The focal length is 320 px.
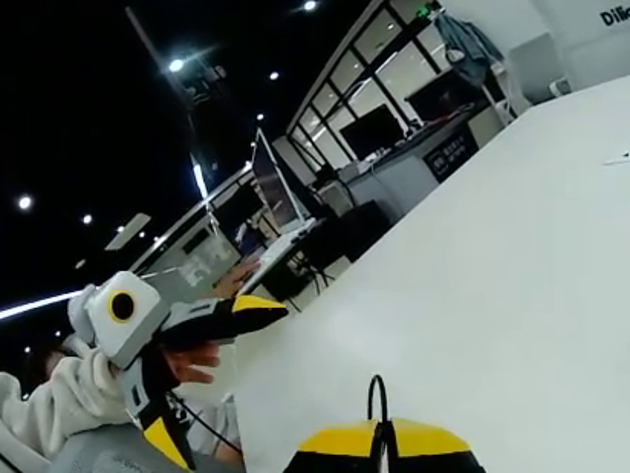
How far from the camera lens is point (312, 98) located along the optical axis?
4.80 metres

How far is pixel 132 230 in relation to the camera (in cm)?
446.7

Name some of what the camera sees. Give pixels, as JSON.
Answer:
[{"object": "ring", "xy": [375, 398]}]

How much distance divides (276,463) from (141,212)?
5012mm

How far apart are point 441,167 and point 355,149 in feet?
2.96

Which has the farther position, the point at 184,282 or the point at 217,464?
the point at 184,282

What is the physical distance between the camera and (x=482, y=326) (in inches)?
9.66

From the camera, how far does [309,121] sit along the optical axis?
5094mm

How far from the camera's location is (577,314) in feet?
0.57

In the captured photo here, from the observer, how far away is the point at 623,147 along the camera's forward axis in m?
0.29

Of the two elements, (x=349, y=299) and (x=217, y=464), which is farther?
(x=349, y=299)

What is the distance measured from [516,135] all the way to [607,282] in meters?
0.67

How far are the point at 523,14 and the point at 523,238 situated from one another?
2301 mm

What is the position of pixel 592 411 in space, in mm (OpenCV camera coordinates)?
(149, 95, 110)

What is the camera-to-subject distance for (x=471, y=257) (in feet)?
1.17

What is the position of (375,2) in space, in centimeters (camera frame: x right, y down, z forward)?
(51.7, -262.9, 289.8)

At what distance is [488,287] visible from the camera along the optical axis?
28.7 centimetres

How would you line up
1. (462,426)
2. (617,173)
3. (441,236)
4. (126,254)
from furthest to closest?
(126,254), (441,236), (617,173), (462,426)
